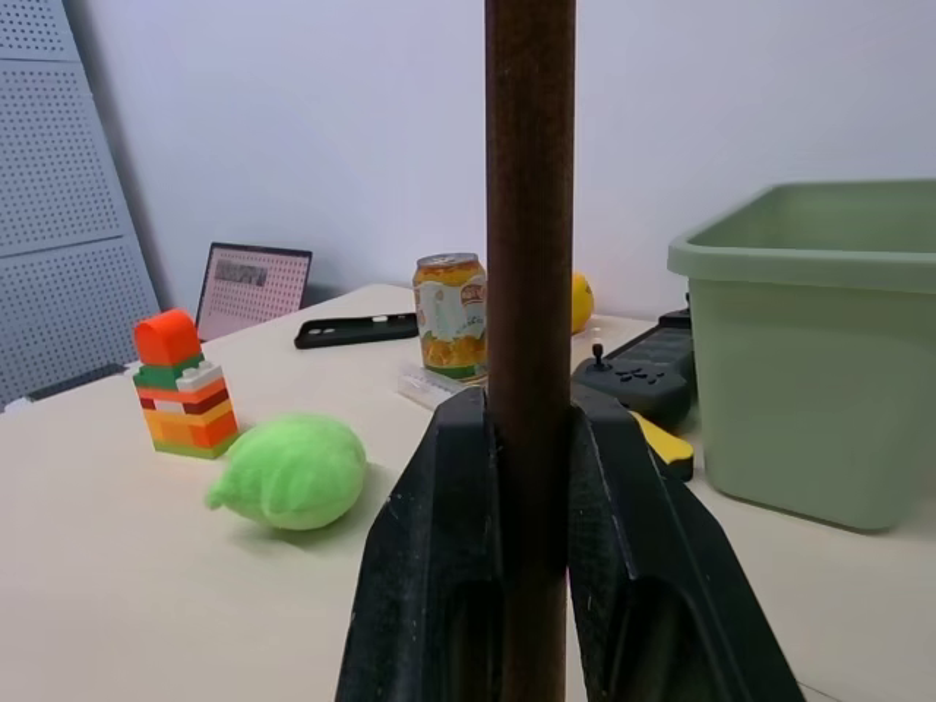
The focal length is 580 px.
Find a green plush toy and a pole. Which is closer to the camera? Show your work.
Green plush toy: pixel (284, 470), depth ≈ 31.8 cm
Pole: pixel (530, 293), depth ≈ 7.8 cm
Comparison: 7.8 < 31.8
Answer: pole
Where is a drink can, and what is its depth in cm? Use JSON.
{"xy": [449, 313], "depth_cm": 49.5}
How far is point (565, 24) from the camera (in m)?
0.072
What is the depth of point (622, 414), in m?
0.082
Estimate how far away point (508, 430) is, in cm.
8.2
